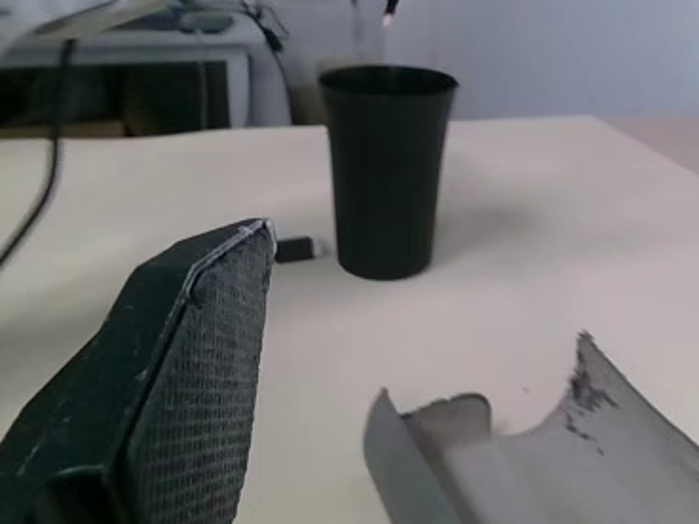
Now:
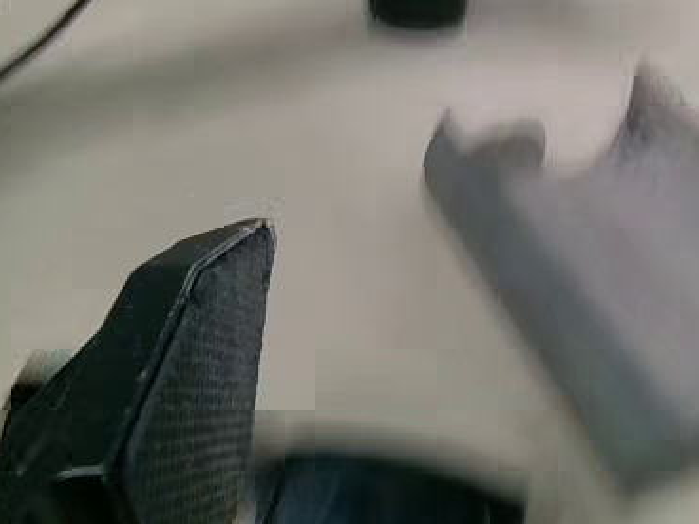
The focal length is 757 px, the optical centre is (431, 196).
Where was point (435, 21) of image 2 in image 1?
[399, 257]
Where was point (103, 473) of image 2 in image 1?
on the gripper
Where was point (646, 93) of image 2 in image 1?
[592, 354]
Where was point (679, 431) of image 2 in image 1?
out of view
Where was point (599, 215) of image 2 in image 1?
[546, 484]
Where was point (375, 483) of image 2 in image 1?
out of view
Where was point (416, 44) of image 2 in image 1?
[380, 279]
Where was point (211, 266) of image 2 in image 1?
on the gripper
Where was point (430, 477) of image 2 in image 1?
out of view
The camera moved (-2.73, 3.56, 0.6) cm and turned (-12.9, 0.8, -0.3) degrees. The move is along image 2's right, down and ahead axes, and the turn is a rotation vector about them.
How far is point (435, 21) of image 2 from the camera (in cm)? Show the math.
In image 1: (399, 257)
Lens distortion: small
Without the rotation = (399, 257) rotated by (12.9, -0.8, 0.3) degrees = (388, 85)
Shift in y = 85 − 21 = 64 px
Pixels from centre = 85 − 196 = -111 px
Depth = (focal length × move down − pixels from centre × move ahead) / shift = (757 × 3.56 − (-111) × 0.6) / 64 = (2694.92 − (-66.6)) / 64 = 2761.52 / 64 = 43.1 cm
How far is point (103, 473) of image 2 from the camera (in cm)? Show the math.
In image 1: it moves with the camera, so can't triangulate
Depth ≈ 5.5 cm
